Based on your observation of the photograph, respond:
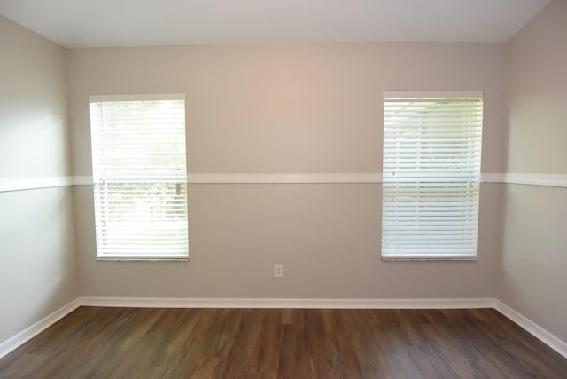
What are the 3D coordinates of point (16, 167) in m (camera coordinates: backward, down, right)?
(-1.87, -0.17, -1.99)

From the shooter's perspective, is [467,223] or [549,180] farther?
[467,223]

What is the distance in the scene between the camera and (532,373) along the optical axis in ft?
5.22

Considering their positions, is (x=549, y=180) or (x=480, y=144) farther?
(x=480, y=144)

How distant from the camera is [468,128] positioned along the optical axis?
88.3 inches

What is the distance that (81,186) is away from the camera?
2.33 metres

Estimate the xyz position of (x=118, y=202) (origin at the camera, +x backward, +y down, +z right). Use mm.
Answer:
(-2346, 124, -1543)

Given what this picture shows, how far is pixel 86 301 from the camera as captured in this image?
238 cm

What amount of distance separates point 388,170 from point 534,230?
3.86ft

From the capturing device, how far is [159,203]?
233cm

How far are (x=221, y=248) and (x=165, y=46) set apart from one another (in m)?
1.86

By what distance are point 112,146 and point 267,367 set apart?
2.24m

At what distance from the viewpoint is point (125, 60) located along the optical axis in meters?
2.24

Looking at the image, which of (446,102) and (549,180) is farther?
(446,102)

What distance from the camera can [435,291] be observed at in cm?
230

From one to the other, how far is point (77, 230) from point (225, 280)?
4.81ft

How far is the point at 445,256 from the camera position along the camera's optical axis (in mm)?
2285

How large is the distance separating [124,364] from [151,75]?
2261mm

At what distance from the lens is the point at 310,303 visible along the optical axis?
230 centimetres

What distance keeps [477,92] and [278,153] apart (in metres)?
1.83

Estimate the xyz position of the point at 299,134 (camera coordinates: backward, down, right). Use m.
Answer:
(-2.23, -0.49, 0.14)
